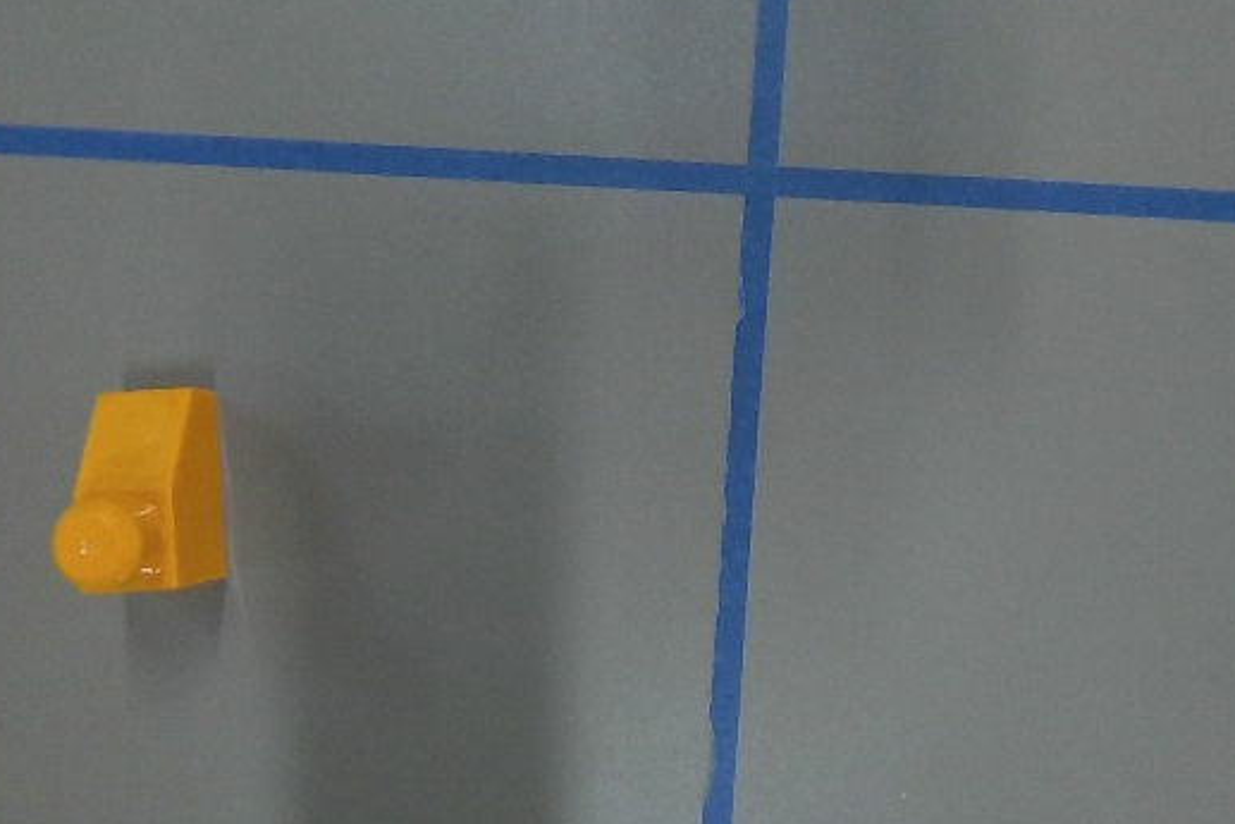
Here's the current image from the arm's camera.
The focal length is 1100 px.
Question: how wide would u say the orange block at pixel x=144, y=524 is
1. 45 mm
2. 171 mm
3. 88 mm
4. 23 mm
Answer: 1

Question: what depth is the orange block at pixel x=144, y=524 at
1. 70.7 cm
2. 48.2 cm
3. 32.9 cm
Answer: 3

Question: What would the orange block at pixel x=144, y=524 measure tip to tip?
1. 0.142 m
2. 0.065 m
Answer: 2

